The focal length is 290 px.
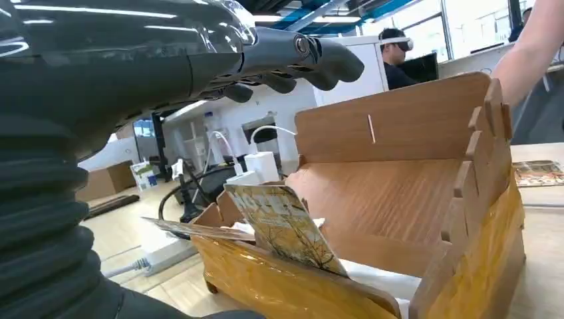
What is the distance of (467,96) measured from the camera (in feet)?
0.614

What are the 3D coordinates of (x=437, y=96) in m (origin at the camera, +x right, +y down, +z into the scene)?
(0.109, -0.045, 0.200)

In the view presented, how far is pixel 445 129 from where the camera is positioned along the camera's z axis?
0.202 meters

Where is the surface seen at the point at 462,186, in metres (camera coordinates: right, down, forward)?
(0.079, 0.011, 0.124)

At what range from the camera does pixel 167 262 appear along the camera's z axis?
13.73 inches

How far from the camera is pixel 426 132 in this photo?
0.700 feet

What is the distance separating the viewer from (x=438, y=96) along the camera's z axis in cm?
19.9

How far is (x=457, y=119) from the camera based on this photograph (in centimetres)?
19.5

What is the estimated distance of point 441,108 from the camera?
0.659ft

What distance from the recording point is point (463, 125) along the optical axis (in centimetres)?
19.3

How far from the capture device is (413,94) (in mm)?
212
